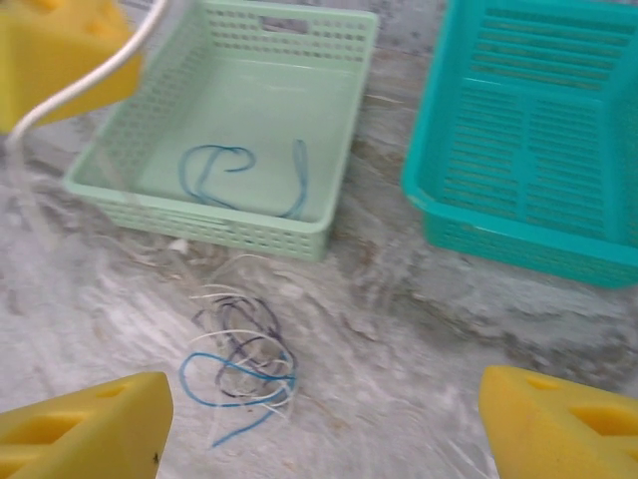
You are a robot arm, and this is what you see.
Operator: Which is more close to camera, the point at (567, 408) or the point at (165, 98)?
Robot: The point at (567, 408).
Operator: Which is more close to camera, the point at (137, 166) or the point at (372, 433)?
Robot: The point at (372, 433).
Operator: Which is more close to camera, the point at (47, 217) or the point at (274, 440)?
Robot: The point at (274, 440).
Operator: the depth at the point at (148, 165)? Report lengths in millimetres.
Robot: 470 mm.
